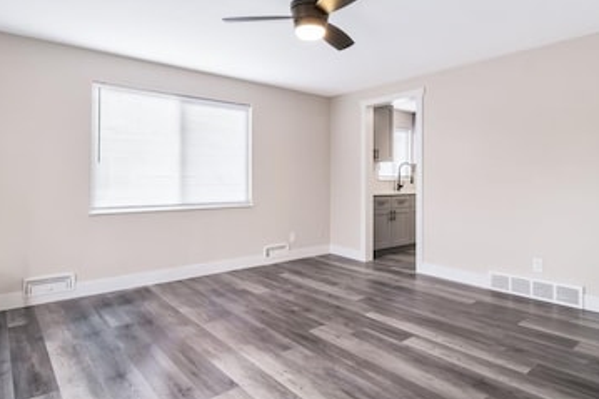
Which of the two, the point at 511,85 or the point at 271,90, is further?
the point at 271,90

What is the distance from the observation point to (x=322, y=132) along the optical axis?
5812mm

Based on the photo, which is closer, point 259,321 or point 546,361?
point 546,361

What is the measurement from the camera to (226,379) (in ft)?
7.65

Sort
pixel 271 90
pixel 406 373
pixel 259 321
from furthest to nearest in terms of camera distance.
1. pixel 271 90
2. pixel 259 321
3. pixel 406 373

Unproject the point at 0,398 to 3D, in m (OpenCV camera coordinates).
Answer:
(-1.57, 1.03, 2.24)

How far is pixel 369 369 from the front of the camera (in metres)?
2.38

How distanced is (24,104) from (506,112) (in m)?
4.71

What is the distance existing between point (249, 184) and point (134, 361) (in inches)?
111

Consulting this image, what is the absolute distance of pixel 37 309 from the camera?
143 inches

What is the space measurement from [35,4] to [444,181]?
4183 mm

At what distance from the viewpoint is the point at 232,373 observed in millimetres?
2409

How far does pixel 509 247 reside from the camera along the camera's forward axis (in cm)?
376

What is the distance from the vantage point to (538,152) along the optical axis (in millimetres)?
3464

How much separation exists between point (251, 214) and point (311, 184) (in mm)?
1107

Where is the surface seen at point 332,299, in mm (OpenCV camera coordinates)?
(358, 944, 3726)

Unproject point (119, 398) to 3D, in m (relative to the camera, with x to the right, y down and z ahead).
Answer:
(-0.94, 1.04, 2.19)

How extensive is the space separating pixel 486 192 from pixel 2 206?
15.4 ft

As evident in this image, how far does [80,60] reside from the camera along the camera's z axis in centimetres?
382

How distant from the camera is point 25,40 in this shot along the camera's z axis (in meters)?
3.56

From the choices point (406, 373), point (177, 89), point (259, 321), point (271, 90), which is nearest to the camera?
point (406, 373)

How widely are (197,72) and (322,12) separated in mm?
2616
